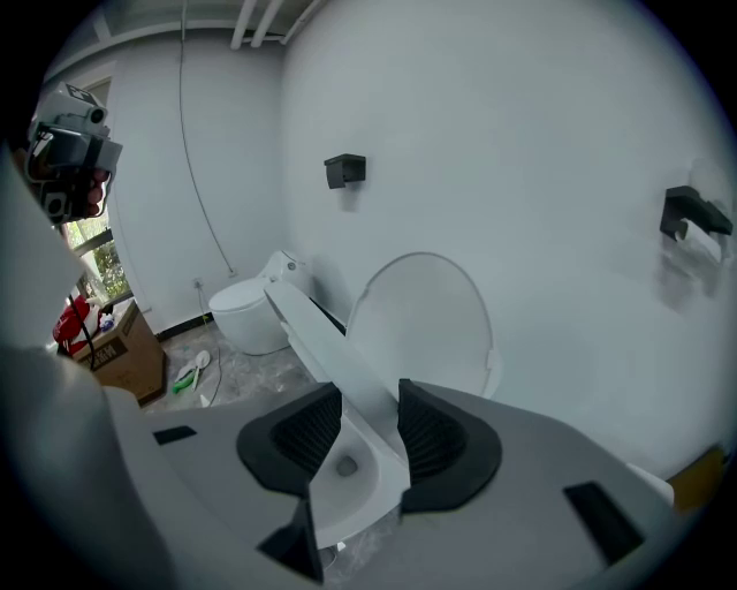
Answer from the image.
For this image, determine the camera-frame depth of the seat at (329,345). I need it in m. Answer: Approximately 0.103 meters
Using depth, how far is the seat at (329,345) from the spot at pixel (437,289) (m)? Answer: Approximately 0.220 meters
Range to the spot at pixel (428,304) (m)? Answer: Approximately 0.287 meters
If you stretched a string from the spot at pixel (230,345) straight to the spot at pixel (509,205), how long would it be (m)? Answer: Approximately 1.688 meters
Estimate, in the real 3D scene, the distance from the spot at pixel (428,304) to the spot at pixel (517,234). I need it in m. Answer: Approximately 0.319 meters
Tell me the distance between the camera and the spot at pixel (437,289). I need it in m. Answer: Approximately 0.272 meters
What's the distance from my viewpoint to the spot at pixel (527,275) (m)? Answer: Approximately 0.349 meters
